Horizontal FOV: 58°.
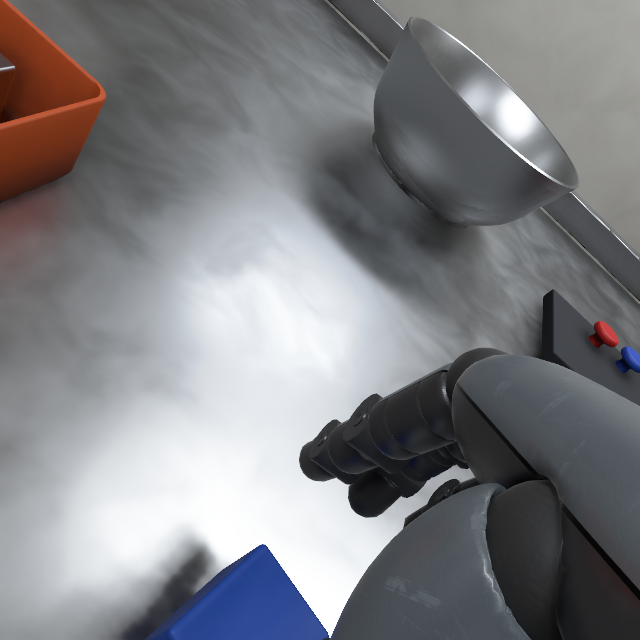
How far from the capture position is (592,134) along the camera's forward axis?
122.53 inches

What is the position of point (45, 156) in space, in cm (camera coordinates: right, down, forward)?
(-11.9, -7.1, 25.1)

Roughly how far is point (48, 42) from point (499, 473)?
268 millimetres

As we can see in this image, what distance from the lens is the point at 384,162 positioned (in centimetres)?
54.9

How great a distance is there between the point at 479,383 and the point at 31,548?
0.495 ft

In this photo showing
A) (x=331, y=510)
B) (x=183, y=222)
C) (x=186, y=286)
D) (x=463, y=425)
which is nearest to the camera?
(x=463, y=425)

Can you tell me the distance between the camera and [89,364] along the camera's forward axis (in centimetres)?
23.3

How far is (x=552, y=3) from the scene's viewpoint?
2888mm

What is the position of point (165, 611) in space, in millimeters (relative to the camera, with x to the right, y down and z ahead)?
(-52, 98, 195)

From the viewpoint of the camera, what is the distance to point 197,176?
1.168ft

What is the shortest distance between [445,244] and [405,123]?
112mm

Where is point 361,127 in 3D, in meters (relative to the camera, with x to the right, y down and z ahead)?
(0.041, -0.191, 0.576)

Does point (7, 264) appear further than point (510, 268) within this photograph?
No

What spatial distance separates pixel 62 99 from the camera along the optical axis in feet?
0.889

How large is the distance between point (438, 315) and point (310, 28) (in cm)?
41.3

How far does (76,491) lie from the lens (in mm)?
201

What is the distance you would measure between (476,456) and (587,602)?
0.042 metres

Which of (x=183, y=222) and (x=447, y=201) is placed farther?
(x=447, y=201)

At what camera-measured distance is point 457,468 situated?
0.341m

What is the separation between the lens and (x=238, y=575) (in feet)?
0.608

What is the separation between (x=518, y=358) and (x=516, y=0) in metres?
3.381

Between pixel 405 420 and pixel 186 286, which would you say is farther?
pixel 186 286

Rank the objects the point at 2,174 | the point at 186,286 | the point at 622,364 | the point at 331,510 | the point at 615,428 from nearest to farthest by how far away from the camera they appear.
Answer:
the point at 615,428 → the point at 2,174 → the point at 331,510 → the point at 186,286 → the point at 622,364
